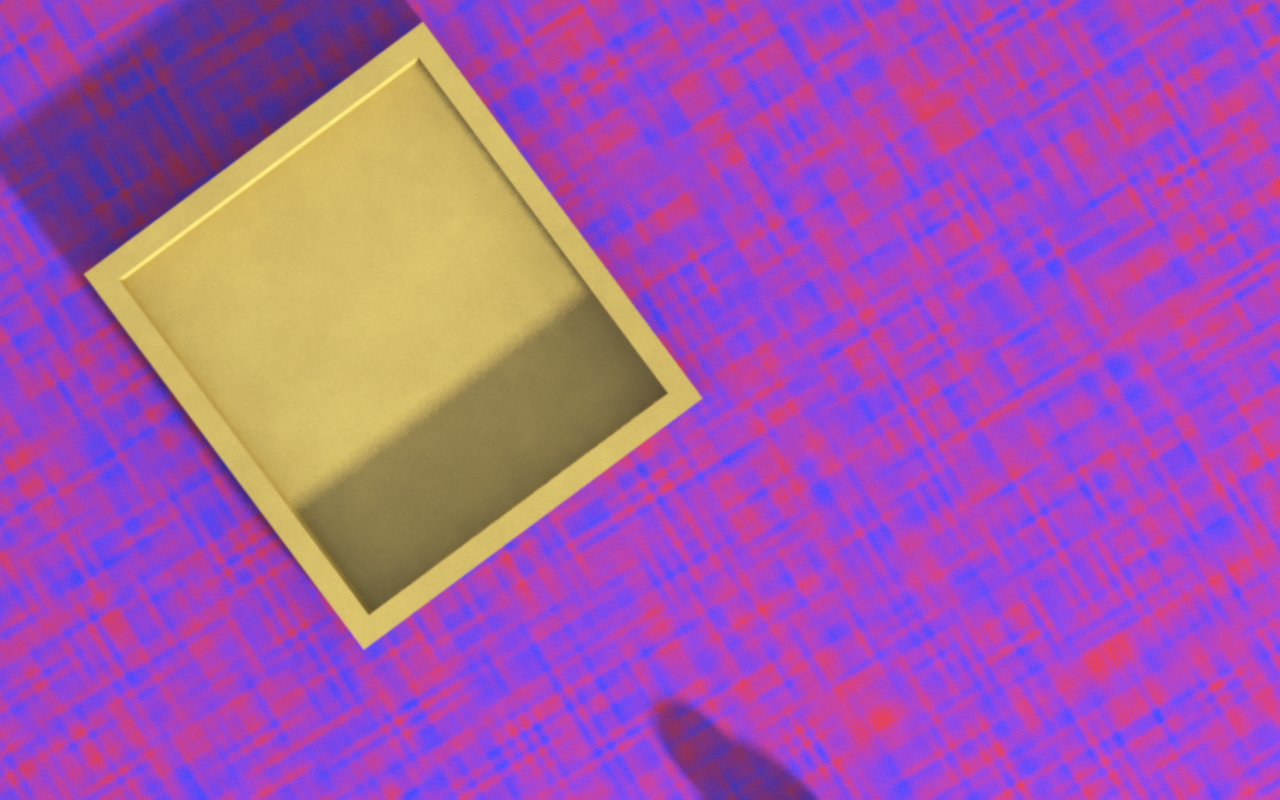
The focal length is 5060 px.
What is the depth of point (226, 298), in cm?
123.0
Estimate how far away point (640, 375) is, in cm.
123.1
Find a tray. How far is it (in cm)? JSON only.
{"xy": [393, 335], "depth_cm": 123.0}
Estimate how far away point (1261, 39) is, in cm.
123.2
